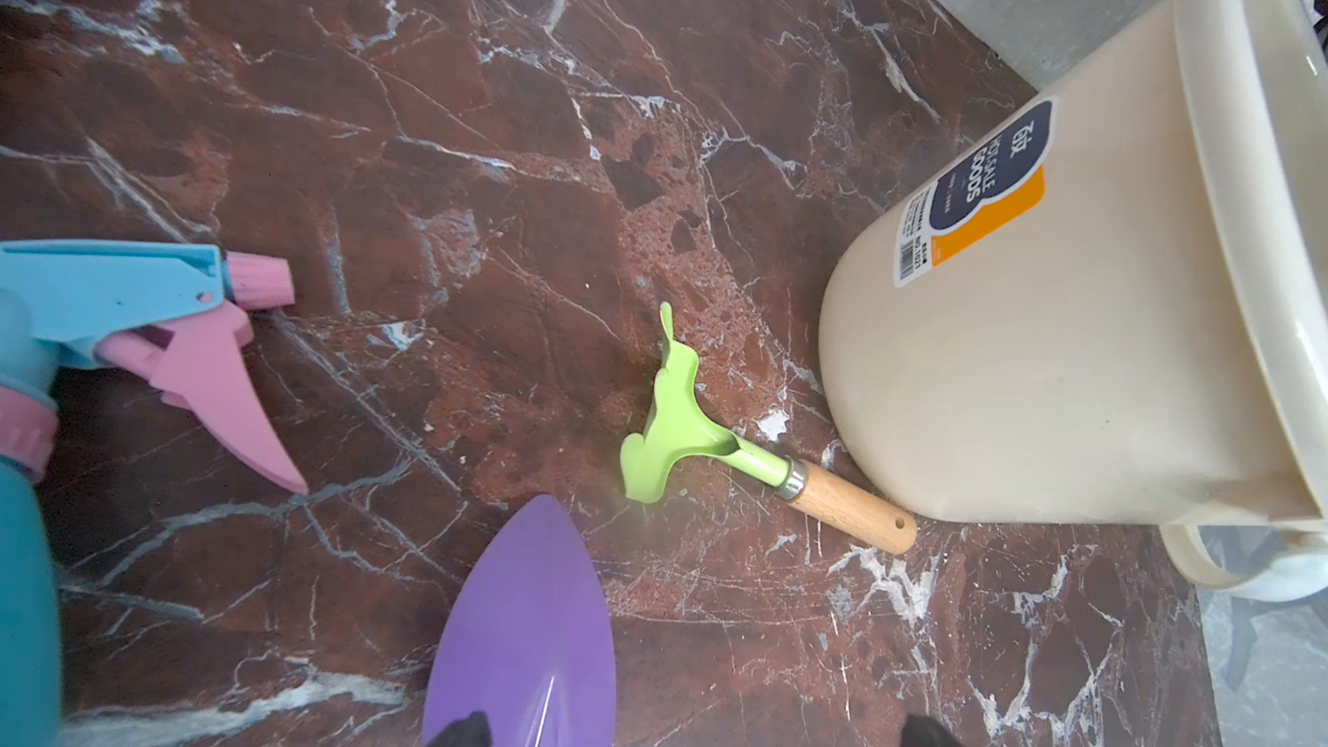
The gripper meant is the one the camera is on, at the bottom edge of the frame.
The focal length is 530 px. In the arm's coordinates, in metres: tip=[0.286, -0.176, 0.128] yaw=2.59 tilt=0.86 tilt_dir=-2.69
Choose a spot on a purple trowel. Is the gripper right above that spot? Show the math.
Purple trowel: pixel (524, 663)
Where the gripper would land: (538, 669)
Gap right in the picture ~ -0.005 m
Gap up in the picture ~ 0.002 m
Picture right, in the arm's axes = (cos(yaw), sin(yaw)) = (cos(2.59), sin(2.59)) = (-0.852, 0.524)
Picture up, in the arm's axes = (-sin(yaw), cos(yaw)) = (-0.524, -0.852)
Move = gap right * picture right + gap up * picture up = -0.005 * (-0.852, 0.524) + 0.002 * (-0.524, -0.852) = (0.003, -0.004) m
Goal = tip + move = (0.286, -0.176) + (0.003, -0.004) = (0.289, -0.180) m
Length of the move = sqrt(0.003**2 + (-0.004)**2) = 0.005 m
Lined up (within 0.02 m)? 0.005 < 0.02, so yes
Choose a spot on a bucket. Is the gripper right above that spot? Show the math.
Bucket: pixel (1102, 325)
Where the gripper would land: (538, 669)
Gap right in the picture ~ 0.138 m
Gap up in the picture ~ 0.100 m
Picture right, in the arm's axes = (cos(yaw), sin(yaw)) = (cos(2.59), sin(2.59)) = (-0.852, 0.524)
Picture up, in the arm's axes = (-sin(yaw), cos(yaw)) = (-0.524, -0.852)
Move = gap right * picture right + gap up * picture up = 0.138 * (-0.852, 0.524) + 0.100 * (-0.524, -0.852) = (-0.170, -0.013) m
Goal = tip + move = (0.286, -0.176) + (-0.170, -0.013) = (0.116, -0.189) m
Length of the move = sqrt((-0.170)**2 + (-0.013)**2) = 0.170 m
Lined up (within 0.02 m)? 0.170 >= 0.02, so no
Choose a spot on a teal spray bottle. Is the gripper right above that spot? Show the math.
Teal spray bottle: pixel (186, 286)
Where the gripper would land: (538, 669)
Gap right in the picture ~ -0.104 m
Gap up in the picture ~ 0.102 m
Picture right, in the arm's axes = (cos(yaw), sin(yaw)) = (cos(2.59), sin(2.59)) = (-0.852, 0.524)
Picture up, in the arm's axes = (-sin(yaw), cos(yaw)) = (-0.524, -0.852)
Move = gap right * picture right + gap up * picture up = -0.104 * (-0.852, 0.524) + 0.102 * (-0.524, -0.852) = (0.035, -0.141) m
Goal = tip + move = (0.286, -0.176) + (0.035, -0.141) = (0.321, -0.317) m
Length of the move = sqrt(0.035**2 + (-0.141)**2) = 0.145 m
Lined up (within 0.02 m)? 0.145 >= 0.02, so no
